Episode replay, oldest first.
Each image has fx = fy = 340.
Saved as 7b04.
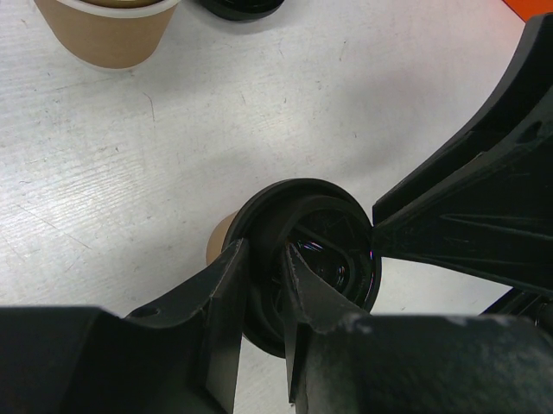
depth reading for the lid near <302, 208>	0.148 m
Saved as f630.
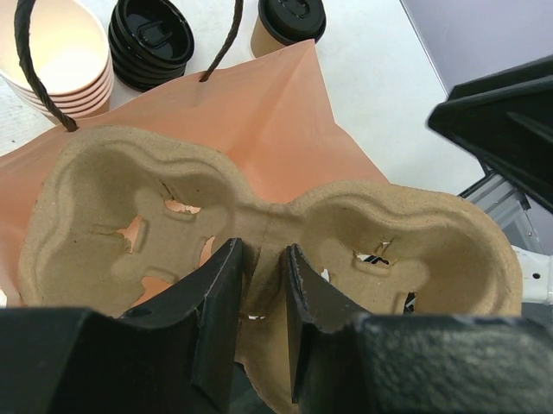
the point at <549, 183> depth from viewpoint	0.154 m
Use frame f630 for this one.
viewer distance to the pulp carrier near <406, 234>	0.146 m
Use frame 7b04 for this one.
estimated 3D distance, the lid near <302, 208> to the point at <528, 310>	0.370 m
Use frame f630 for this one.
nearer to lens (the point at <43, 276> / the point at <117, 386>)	the point at <117, 386>
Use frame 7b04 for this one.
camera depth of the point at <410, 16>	0.335 m
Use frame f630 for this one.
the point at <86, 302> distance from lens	0.156 m
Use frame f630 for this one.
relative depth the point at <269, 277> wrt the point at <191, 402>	0.073 m
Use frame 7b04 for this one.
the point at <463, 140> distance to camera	0.166 m
